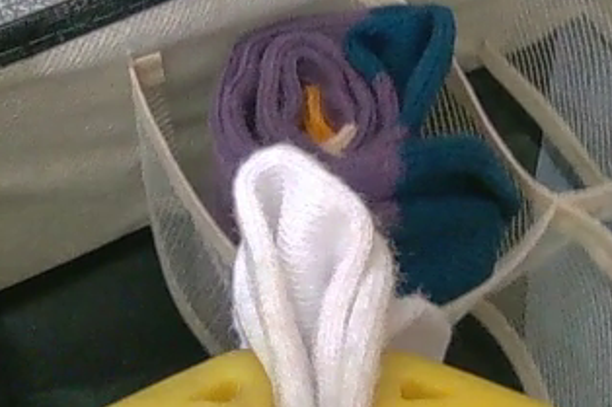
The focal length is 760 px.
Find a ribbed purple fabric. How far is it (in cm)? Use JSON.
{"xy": [291, 55], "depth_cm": 17.7}
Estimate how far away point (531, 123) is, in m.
0.276
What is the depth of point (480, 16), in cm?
25.6
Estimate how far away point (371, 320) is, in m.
0.082
